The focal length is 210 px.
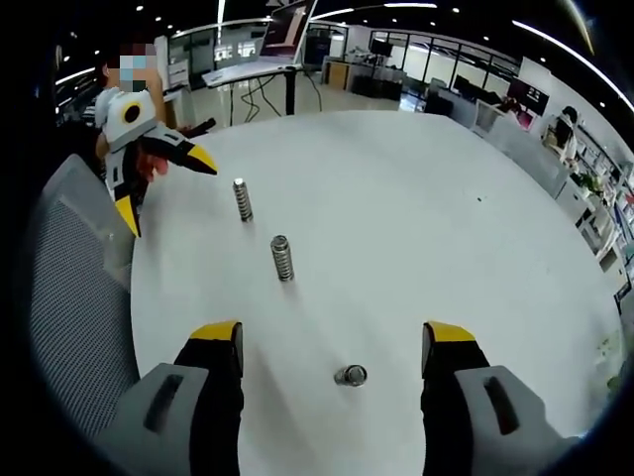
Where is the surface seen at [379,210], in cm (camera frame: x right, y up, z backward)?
(7.7, 3.4, -28.6)

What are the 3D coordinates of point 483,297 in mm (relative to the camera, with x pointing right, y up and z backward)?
(198, -78, -198)

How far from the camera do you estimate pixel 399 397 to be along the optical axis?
132 millimetres

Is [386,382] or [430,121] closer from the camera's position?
[386,382]

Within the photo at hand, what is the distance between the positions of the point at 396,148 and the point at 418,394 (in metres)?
0.46

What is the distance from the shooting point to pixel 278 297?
0.630 ft

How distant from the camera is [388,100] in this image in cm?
386.5

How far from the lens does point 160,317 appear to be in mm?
158

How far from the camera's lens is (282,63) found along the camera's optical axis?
0.45 meters

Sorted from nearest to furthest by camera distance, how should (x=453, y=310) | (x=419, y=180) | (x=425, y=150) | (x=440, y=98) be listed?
(x=453, y=310) → (x=419, y=180) → (x=425, y=150) → (x=440, y=98)

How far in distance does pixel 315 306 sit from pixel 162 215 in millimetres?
268

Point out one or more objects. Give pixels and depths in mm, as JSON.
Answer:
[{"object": "table", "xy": [426, 197], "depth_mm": 318}]

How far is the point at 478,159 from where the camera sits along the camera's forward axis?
50.1 centimetres

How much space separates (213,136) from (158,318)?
1.488 ft

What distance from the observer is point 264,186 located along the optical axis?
30.4 centimetres

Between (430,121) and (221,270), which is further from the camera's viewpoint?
(430,121)

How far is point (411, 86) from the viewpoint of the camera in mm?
3694

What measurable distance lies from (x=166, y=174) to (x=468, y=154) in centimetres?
79.7
